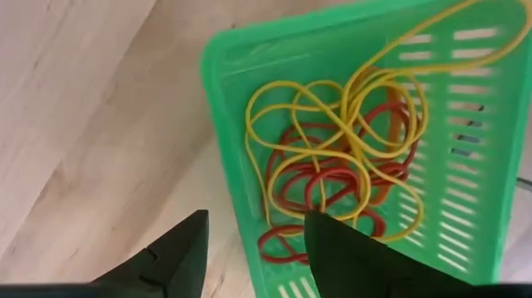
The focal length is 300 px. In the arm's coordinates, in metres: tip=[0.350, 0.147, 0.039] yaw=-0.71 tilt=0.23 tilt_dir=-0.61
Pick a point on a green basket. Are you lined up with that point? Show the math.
Green basket: pixel (313, 47)
Where the gripper would land: (233, 174)
Gap right in the image: about 0.037 m
Gap up in the image: about 0.062 m
Image right, in the arm's axes = (cos(yaw), sin(yaw)) = (cos(-0.71), sin(-0.71)) = (0.758, -0.652)
Image up, in the arm's axes = (-sin(yaw), cos(yaw)) = (0.652, 0.758)
Move = gap right * image right + gap up * image up = 0.037 * (0.758, -0.652) + 0.062 * (0.652, 0.758) = (0.068, 0.023) m
New position = tip + move = (0.350, 0.147) + (0.068, 0.023) = (0.418, 0.170) m
Distance to move = sqrt(0.068^2 + 0.023^2) = 0.072 m
Lined up (within 0.02 m)? 0.072 >= 0.02, so no
